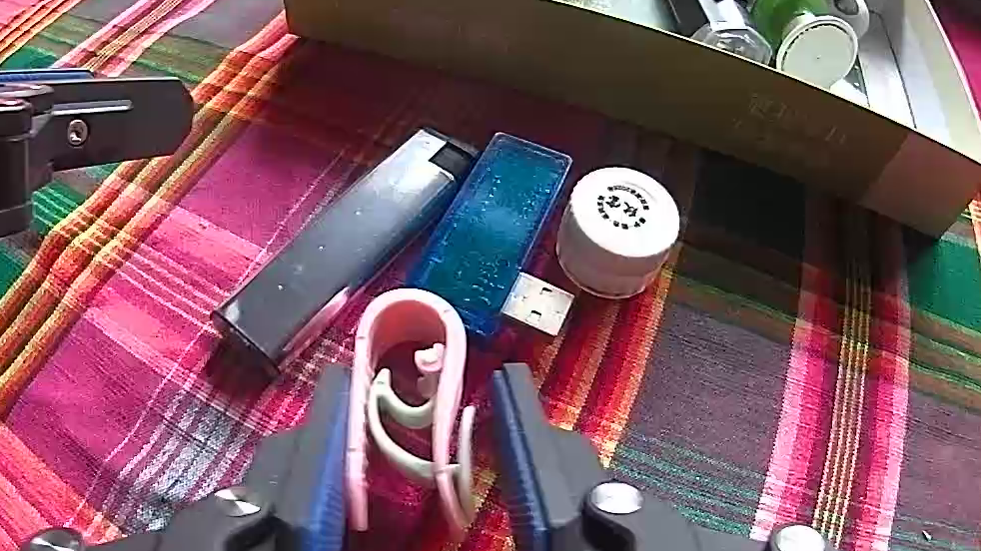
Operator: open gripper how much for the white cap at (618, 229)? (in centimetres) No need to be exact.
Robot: approx. 3 cm
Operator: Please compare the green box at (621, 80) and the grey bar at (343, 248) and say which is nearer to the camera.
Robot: the grey bar
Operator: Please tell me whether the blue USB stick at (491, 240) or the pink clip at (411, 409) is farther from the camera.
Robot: the blue USB stick
